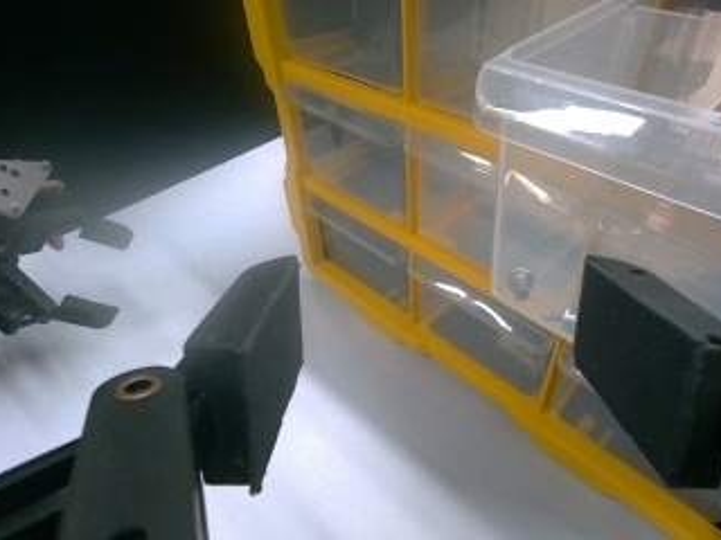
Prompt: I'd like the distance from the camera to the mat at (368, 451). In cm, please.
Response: 35.5

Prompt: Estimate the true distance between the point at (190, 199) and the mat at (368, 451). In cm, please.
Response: 40.8

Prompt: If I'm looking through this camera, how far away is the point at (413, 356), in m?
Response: 0.411

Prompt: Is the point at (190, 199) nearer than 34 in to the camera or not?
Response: yes

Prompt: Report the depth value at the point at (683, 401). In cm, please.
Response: 6.8

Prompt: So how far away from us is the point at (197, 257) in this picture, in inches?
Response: 21.1

